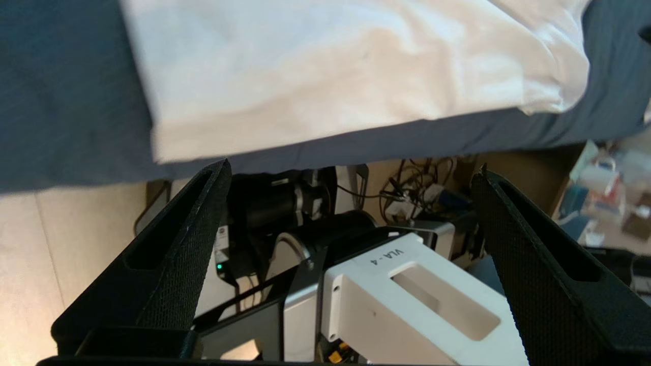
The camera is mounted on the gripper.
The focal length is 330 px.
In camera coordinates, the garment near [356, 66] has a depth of 28.3 cm.
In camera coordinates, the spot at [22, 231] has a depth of 68.5 cm.
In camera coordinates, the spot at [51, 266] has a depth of 74.3 cm.
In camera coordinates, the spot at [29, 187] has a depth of 22.7 cm.
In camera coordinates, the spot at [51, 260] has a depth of 73.6 cm.
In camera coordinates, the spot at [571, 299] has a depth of 7.3 cm.
